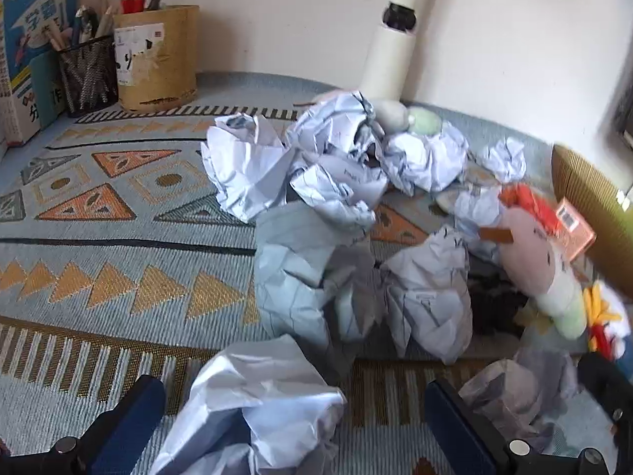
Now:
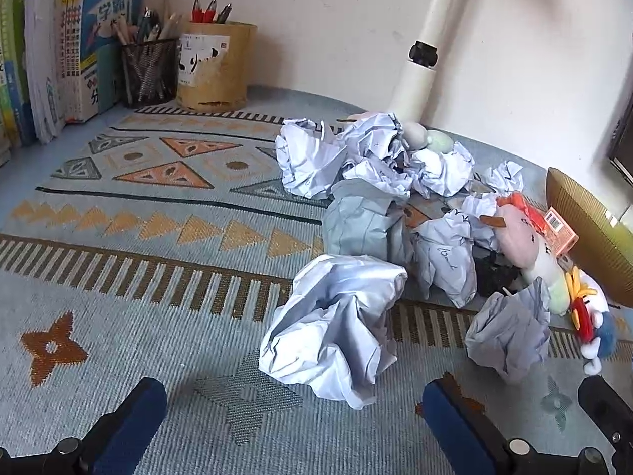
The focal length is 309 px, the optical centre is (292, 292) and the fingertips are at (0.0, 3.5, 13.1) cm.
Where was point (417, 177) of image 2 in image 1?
[396, 171]
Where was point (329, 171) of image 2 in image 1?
[267, 184]
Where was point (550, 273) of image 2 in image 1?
[566, 296]
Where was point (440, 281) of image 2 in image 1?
[419, 341]
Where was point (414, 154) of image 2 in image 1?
[391, 140]
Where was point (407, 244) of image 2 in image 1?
[365, 304]
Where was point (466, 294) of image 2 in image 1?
[457, 351]
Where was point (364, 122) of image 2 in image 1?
[322, 106]
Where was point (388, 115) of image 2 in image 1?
[353, 95]
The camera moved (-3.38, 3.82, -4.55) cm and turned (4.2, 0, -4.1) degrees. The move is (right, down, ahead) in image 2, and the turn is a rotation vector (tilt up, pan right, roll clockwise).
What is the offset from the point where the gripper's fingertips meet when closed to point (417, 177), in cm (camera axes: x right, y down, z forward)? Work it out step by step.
Match in image 1: (396, 171)
Lens distortion: too large to triangulate
Estimated depth ≈ 24.9 cm
Right of the camera ≈ 11.3 cm
Down from the camera ≈ -10.3 cm
Offset = (right, down, depth) − fingertips = (11.3, -10.3, 24.9) − (0.0, 3.5, 13.1) = (11.3, -13.8, 11.8) cm
Between the fingers? no
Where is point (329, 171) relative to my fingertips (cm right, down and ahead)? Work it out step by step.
Match in image 1: (267, 184)
Lens distortion: small
Corrected for the turn = (267, 184) rotated by (-4.2, 0, 4.1) degrees = (274, 207)
Disparity in x = 274 − 329 = -55 px
Pixels from centre = 274 − 292 = -18 px
Depth = (focal length × move right − pixels from centre × move ahead) / disparity = (309 × (-3.38) − (-18) × (-4.55)) / (-55) = (-1044.42 − 81.9) / (-55) = -1126.32 / (-55) = 20.5 cm
Right of the camera ≈ 2.6 cm
Down from the camera ≈ -8.4 cm
Offset = (right, down, depth) − fingertips = (2.6, -8.4, 20.5) − (0.0, 3.5, 13.1) = (2.6, -11.9, 7.4) cm
Between the fingers? no
